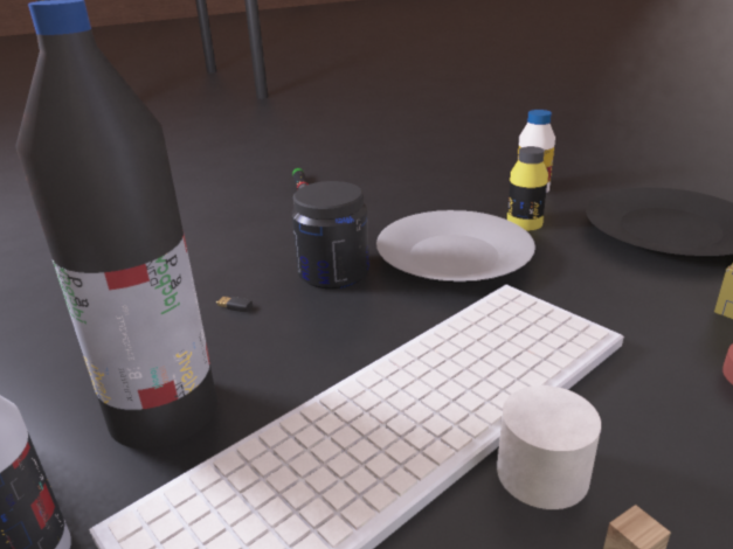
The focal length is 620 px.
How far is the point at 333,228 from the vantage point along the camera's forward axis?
0.630m

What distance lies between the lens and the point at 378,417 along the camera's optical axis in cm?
46.9

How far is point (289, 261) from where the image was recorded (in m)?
0.732

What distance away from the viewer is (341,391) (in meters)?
0.496

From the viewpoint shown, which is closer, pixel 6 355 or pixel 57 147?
pixel 57 147

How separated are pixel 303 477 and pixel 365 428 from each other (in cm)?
6.1

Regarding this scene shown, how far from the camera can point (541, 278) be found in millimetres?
675

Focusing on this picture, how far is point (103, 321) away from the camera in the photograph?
1.361 feet

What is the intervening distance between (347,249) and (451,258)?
0.447ft

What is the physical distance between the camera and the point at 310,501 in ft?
1.331

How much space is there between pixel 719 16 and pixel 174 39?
2031 mm

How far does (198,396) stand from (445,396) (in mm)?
194

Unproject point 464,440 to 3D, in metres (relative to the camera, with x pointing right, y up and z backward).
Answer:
(0.071, -0.120, -0.444)

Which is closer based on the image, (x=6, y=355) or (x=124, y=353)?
(x=124, y=353)

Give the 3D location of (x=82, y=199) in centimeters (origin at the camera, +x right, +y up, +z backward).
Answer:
(-17.1, 4.5, -37.1)

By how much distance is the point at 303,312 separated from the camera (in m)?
0.633
